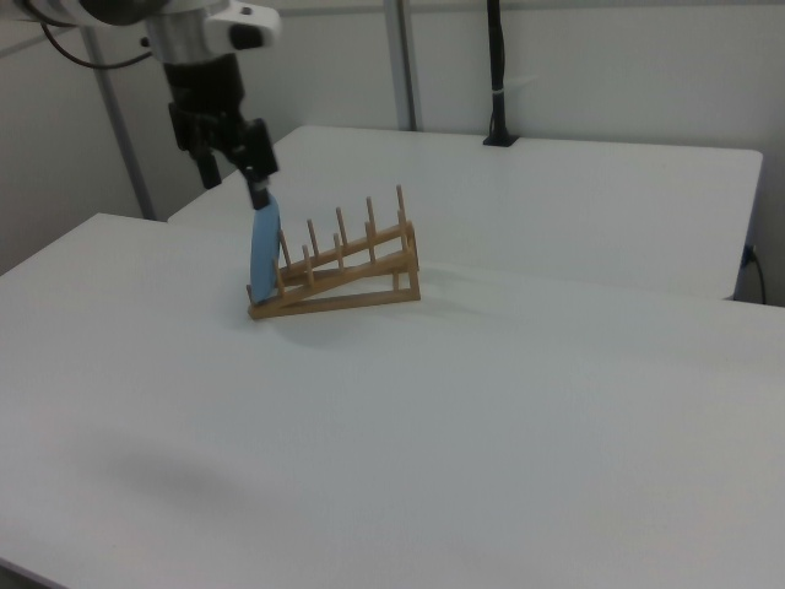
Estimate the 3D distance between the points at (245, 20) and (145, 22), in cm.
9.8
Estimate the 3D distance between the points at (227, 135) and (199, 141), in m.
0.05
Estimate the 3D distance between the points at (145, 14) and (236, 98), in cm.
13.8
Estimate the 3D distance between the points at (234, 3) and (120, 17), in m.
0.15
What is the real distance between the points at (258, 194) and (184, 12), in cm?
19.9
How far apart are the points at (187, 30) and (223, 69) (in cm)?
5.5
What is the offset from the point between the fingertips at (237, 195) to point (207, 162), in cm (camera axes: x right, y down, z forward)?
-3.6, -4.0, 0.8
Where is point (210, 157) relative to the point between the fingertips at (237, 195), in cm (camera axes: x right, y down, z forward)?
-3.3, -4.6, 0.9
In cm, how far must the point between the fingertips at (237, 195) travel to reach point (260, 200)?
5.8
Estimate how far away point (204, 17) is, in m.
0.71
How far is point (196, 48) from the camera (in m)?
0.72
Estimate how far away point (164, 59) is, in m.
0.73
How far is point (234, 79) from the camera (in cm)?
76.9
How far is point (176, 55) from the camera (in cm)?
72.6
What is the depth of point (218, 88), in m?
0.76
